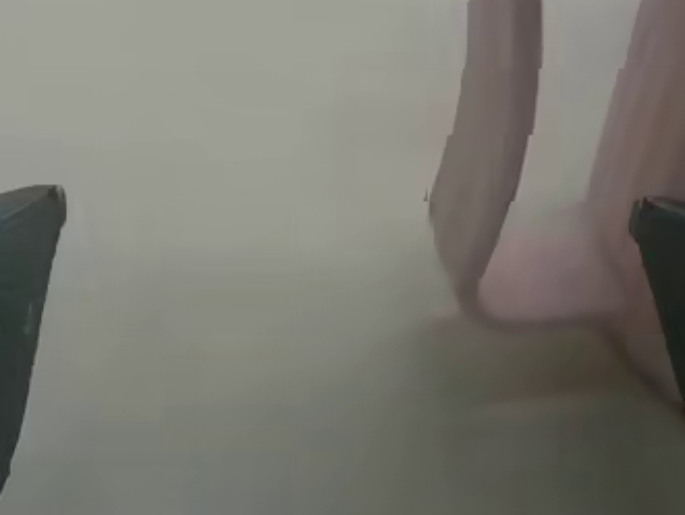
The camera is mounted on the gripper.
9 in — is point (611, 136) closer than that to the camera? Yes.
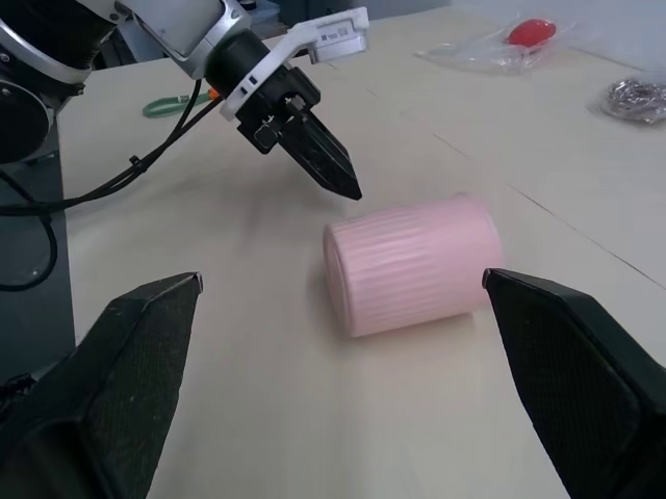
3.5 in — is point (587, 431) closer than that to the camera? Yes.
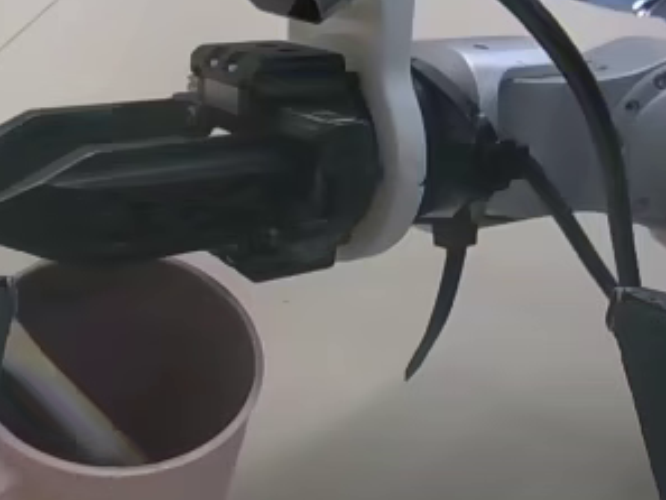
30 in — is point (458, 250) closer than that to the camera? Yes.
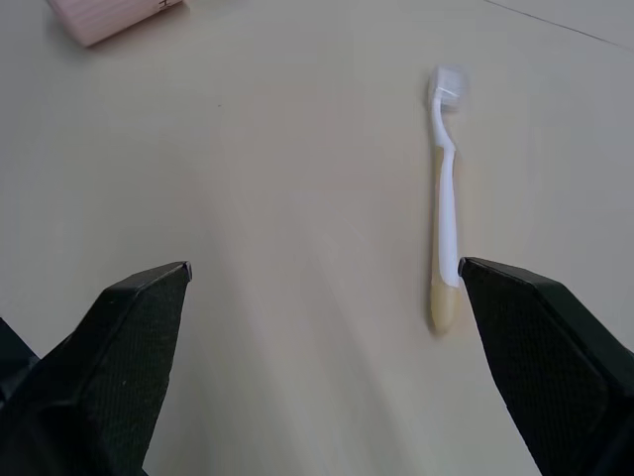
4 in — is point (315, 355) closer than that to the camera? No.
